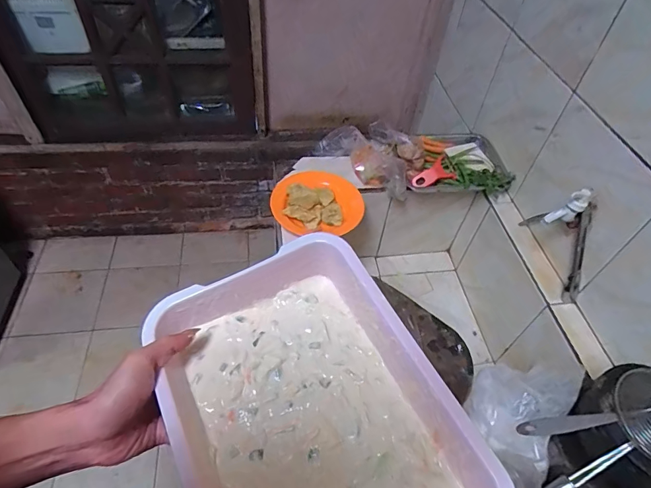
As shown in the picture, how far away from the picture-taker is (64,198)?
1613 millimetres

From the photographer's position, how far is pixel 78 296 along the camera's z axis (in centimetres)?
164.0

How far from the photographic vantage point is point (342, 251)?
46.7 centimetres

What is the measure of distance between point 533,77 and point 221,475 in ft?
3.32

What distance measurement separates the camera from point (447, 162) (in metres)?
1.02

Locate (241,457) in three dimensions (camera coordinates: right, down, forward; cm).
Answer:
(-7.9, 20.2, 38.4)

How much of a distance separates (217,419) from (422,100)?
54.33 inches

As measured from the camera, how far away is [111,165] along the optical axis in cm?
154.0

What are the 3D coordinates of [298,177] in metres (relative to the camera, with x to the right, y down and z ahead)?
(-0.065, -0.161, 0.987)

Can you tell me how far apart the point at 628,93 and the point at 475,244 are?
524 mm

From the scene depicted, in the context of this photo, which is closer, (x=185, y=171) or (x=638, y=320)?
(x=638, y=320)

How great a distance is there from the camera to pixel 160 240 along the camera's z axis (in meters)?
1.83

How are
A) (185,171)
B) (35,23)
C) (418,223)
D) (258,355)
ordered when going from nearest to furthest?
1. (258,355)
2. (418,223)
3. (35,23)
4. (185,171)

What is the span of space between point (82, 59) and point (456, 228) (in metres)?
1.26

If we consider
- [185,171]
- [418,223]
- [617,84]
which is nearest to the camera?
[617,84]

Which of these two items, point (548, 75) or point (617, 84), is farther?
point (548, 75)

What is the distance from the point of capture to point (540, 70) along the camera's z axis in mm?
920

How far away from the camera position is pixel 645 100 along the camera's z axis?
2.107 ft

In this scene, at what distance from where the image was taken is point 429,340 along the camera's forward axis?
70.6cm

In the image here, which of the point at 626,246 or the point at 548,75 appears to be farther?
the point at 548,75

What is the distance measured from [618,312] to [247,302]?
0.67 meters

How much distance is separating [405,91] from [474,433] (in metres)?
1.40

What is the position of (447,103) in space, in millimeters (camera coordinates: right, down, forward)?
(408, -470, 1361)
